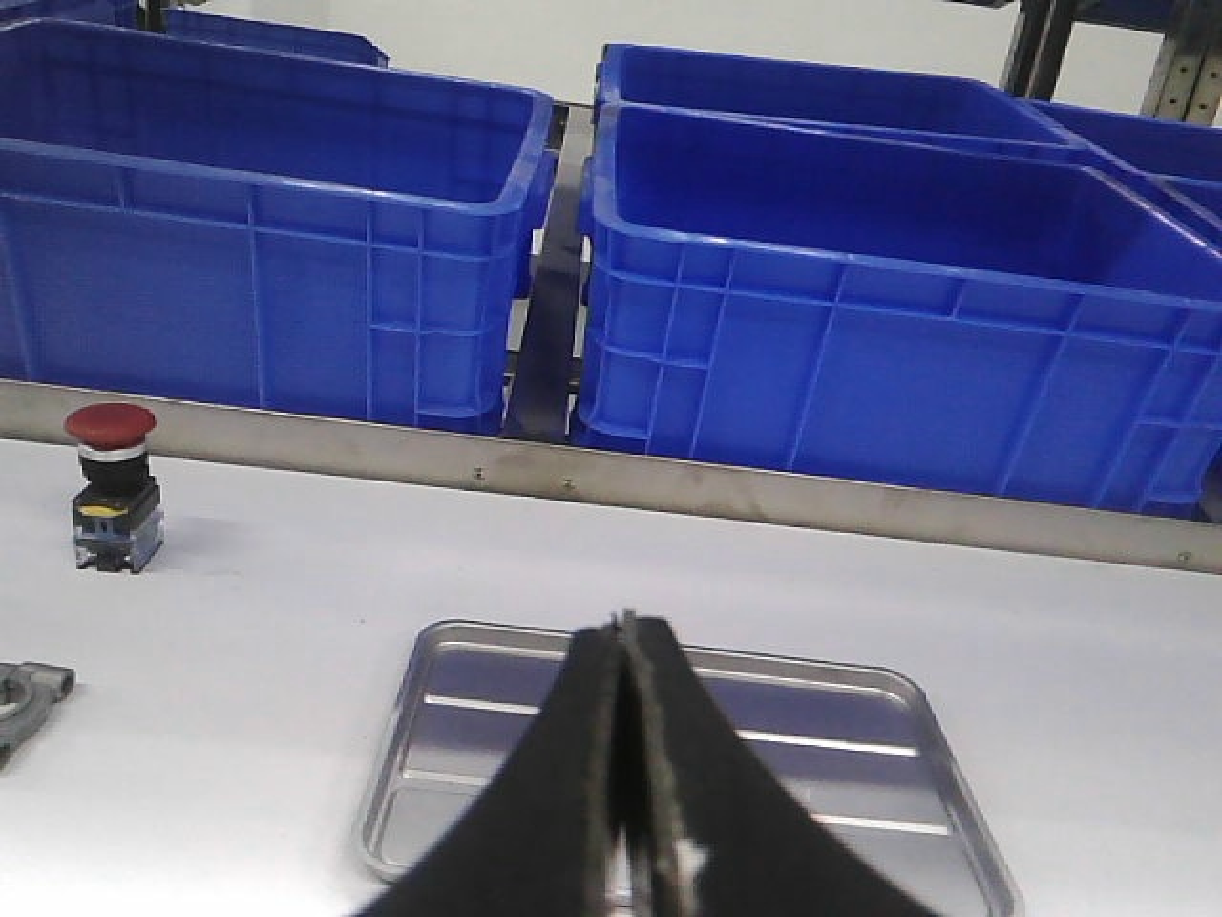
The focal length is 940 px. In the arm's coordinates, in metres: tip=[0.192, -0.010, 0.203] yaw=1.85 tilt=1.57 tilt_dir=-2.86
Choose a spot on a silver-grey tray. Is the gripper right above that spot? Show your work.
Silver-grey tray: pixel (850, 736)
Spot straight below the gripper: below the image
Error right in the image ≈ 0.123 m
Error up in the image ≈ 0.250 m
Image right, in the arm's axes = (cos(yaw), sin(yaw)) = (cos(1.85), sin(1.85)) = (-0.276, 0.961)
Image up, in the arm's axes = (-sin(yaw), cos(yaw)) = (-0.961, -0.276)
Move = error right × image right + error up × image up = 0.123 × (-0.276, 0.961) + 0.250 × (-0.961, -0.276) = (-0.274, 0.049) m
Target = tip + move = (0.192, -0.010) + (-0.274, 0.049) = (-0.082, 0.039) m
Distance to move = √((-0.274)² + 0.049²) = 0.278 m
Lined up (within 0.02 m)? 0.278 ≥ 0.02, so no
